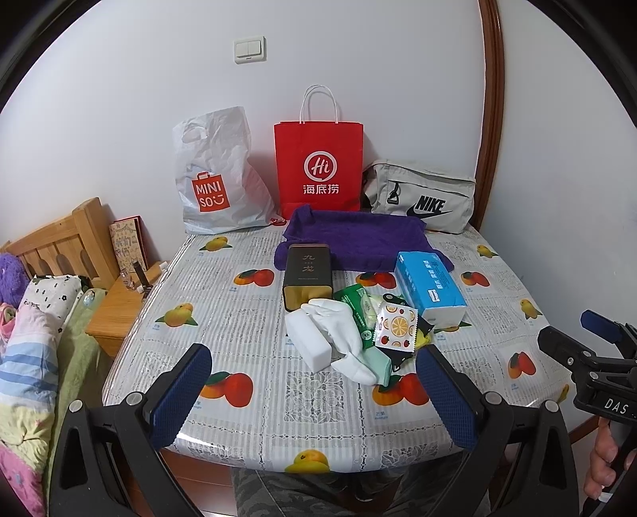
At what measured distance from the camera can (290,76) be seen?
0.52 metres

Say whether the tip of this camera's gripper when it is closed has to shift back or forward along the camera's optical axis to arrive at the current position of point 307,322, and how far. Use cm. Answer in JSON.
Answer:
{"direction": "forward", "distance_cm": 19.7}

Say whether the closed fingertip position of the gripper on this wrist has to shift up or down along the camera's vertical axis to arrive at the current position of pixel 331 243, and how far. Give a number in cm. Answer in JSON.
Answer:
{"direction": "up", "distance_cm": 11.3}

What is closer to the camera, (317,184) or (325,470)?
(325,470)

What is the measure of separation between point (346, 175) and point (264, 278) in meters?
0.35

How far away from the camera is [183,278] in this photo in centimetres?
48.0

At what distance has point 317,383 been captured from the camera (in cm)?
30.9

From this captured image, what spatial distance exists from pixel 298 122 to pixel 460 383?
63.8 centimetres

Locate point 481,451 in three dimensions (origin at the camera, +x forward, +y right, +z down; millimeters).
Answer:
(43, 47, 49)

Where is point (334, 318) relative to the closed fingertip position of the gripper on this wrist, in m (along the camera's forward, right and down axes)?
(0.210, 0.028, 0.025)

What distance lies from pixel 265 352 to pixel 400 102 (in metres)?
0.76

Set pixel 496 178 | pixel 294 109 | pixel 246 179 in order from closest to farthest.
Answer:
pixel 246 179, pixel 294 109, pixel 496 178

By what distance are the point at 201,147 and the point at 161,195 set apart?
371 millimetres

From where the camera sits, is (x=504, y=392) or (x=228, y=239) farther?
(x=228, y=239)

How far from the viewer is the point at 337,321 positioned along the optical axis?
1.107 feet

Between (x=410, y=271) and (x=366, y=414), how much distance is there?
25.6cm

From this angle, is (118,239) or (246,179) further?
(118,239)

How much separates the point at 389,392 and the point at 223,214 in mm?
527

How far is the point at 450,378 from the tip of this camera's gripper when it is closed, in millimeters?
75

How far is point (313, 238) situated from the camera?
0.59 m

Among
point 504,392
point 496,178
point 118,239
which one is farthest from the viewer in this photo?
point 118,239

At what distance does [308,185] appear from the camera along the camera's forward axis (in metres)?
0.62

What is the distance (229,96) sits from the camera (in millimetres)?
533

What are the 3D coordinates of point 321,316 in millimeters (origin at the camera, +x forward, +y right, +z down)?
(351, 11, 58)

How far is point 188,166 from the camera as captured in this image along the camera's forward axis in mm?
477

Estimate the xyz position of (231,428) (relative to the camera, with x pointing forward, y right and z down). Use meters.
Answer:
(0.253, -0.104, 0.192)

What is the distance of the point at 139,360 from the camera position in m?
0.31
